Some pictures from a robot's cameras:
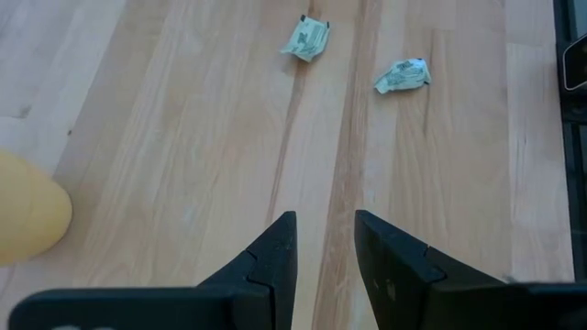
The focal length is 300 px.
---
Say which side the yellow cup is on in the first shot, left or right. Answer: Left.
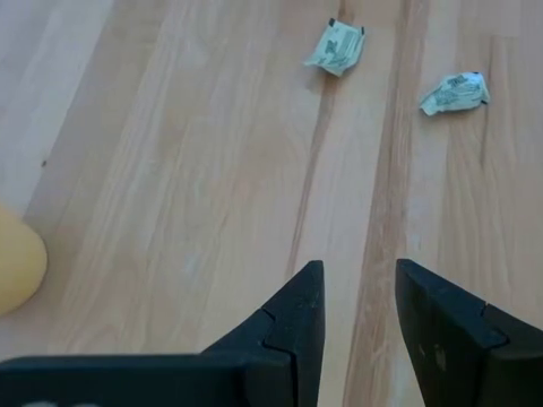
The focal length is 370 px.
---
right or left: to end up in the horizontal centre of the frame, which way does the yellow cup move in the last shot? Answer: Right.
